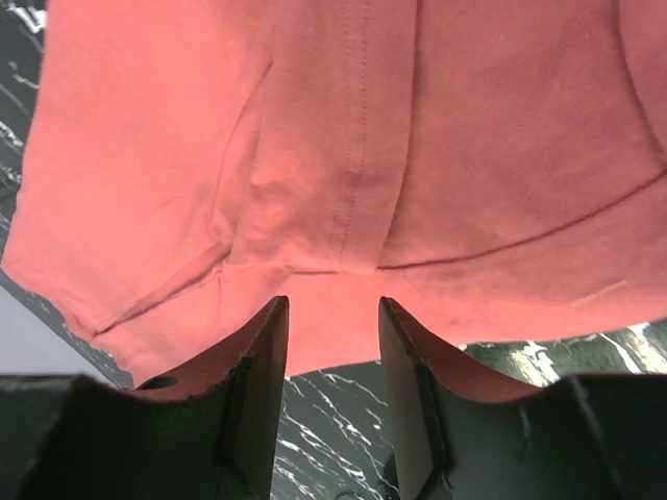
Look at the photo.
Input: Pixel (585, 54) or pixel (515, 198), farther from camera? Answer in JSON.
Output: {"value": "pixel (515, 198)"}
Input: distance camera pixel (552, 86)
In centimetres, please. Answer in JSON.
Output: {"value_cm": 11.9}
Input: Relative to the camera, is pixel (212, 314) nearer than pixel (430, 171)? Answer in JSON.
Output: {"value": false}
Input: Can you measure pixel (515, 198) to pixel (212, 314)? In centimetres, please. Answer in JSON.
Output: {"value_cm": 24.4}
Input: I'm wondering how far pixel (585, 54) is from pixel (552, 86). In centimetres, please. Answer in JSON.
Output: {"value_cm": 1.1}
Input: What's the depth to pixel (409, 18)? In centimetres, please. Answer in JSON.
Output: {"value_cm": 12.4}
